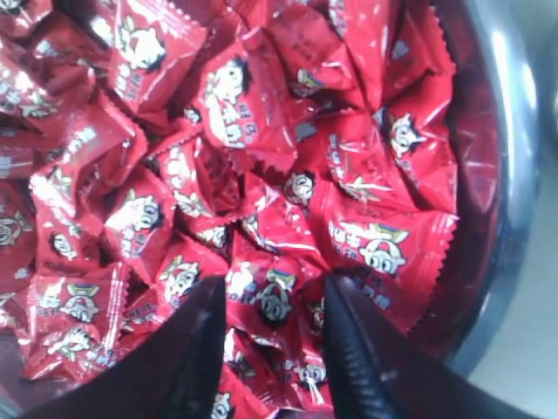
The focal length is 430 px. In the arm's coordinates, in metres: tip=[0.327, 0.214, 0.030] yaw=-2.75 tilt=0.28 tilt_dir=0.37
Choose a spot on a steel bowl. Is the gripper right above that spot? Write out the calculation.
Steel bowl: at (510, 175)
Spot straight below the gripper: (281, 293)
Offset right in the image ≈ 0.054 m
Offset up in the image ≈ 0.040 m
Image right, in the arm's axes = (cos(yaw), sin(yaw)) = (cos(-2.75), sin(-2.75)) = (-0.924, -0.382)
Image up, in the arm's axes = (-sin(yaw), cos(yaw)) = (0.382, -0.924)
Move = offset right * image right + offset up * image up = 0.054 * (-0.924, -0.382) + 0.040 * (0.382, -0.924) = (-0.035, -0.058) m
Target = tip + move = (0.327, 0.214) + (-0.035, -0.058) = (0.292, 0.156) m
Distance to move = sqrt((-0.035)^2 + (-0.058)^2) = 0.068 m
Lined up (within 0.02 m)? 0.068 >= 0.02, so no
